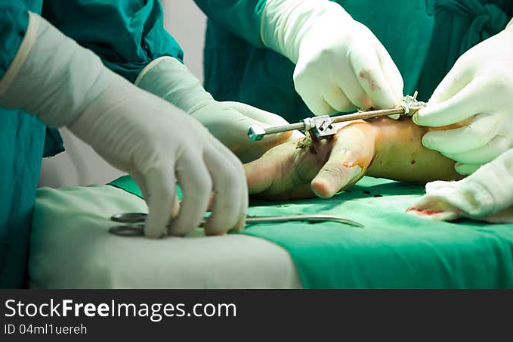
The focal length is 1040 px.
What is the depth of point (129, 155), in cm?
80.4
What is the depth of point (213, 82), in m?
1.31
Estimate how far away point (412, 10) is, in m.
1.21
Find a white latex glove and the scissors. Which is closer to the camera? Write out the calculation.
White latex glove: pixel (500, 83), depth ≈ 103.0 cm
Scissors: pixel (141, 217), depth ≈ 84.7 cm
Comparison: 84.7 < 103.0
Answer: scissors
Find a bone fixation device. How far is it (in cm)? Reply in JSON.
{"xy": [329, 122], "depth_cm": 99.0}
